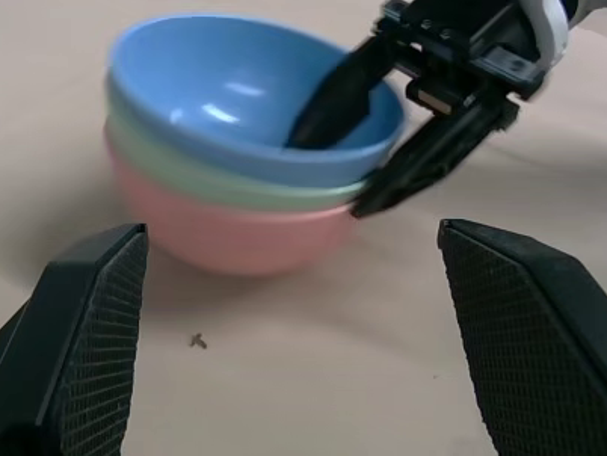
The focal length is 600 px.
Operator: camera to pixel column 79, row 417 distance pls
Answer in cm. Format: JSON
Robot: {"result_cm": 6.4}
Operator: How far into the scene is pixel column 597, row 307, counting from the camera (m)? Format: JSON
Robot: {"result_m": 0.072}
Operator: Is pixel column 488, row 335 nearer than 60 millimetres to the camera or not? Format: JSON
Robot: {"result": false}
